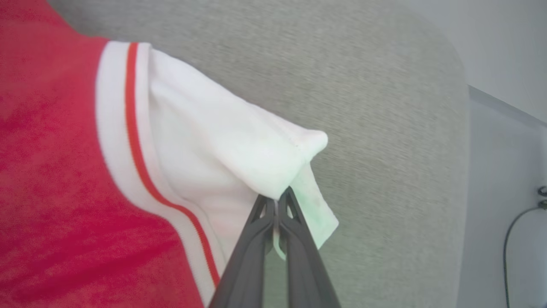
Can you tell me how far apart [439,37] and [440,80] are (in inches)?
2.17

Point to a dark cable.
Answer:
(504, 249)

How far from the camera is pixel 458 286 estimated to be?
157mm

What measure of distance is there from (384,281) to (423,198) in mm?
69

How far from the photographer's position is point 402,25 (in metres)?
0.199

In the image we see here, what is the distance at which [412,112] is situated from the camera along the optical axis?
178 mm

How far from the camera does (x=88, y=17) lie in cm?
14.3

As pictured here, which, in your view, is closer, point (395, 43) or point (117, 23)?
point (117, 23)

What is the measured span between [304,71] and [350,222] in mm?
121

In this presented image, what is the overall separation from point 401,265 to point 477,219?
8.6cm

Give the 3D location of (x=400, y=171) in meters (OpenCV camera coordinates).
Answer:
(0.097, 0.001, 0.162)

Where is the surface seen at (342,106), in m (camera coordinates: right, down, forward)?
(0.054, -0.051, 0.167)

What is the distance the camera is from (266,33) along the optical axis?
6.71 inches

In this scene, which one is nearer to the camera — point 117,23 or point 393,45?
point 117,23

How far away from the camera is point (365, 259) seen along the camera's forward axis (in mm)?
146

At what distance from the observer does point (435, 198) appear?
0.541ft

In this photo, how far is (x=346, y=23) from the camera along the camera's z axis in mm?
189
